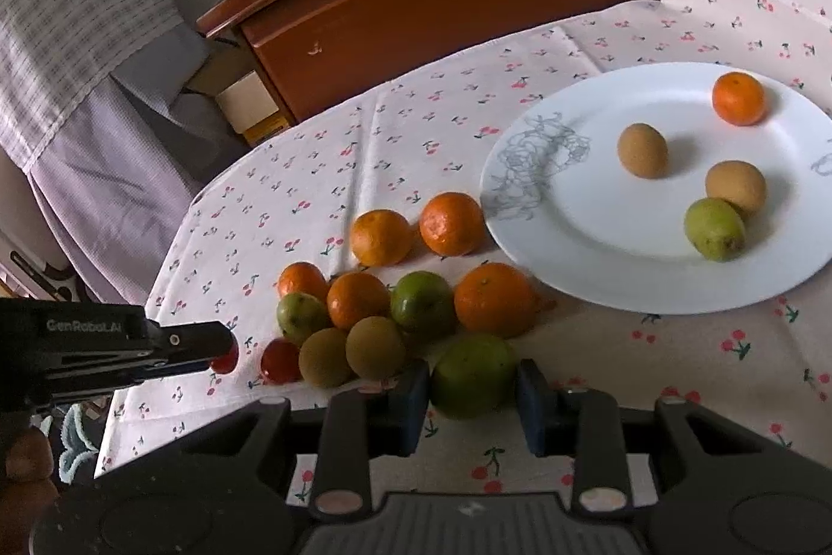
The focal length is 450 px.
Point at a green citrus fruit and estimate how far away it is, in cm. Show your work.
Pixel: (472, 374)
Edges: (473, 418), (476, 333)
Apparent size = √((476 − 473)² + (418 − 333)²) = 85 px
Physical size ≈ 2.7 cm
Depth = focal length × physical size / apparent size = 450 × 2.7 / 85 = 14.3 cm
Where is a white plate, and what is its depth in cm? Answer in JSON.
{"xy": [597, 245], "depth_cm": 20.0}
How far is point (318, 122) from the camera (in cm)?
43.2
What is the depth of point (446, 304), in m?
0.193
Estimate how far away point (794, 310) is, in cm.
14.5
